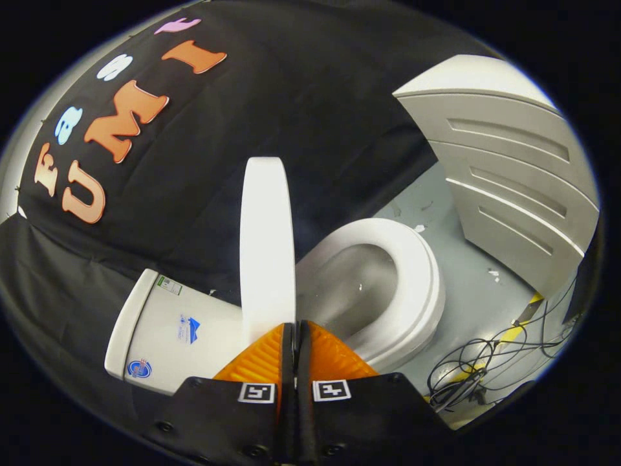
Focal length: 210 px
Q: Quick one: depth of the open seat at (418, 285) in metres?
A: 0.275 m.
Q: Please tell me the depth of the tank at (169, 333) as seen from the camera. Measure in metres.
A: 0.321 m.
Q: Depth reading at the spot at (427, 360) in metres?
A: 0.422 m.
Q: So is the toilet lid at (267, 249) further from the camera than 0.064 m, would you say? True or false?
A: True.
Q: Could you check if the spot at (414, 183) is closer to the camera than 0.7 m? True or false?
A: False.
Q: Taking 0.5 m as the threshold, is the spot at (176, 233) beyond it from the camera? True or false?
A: True.
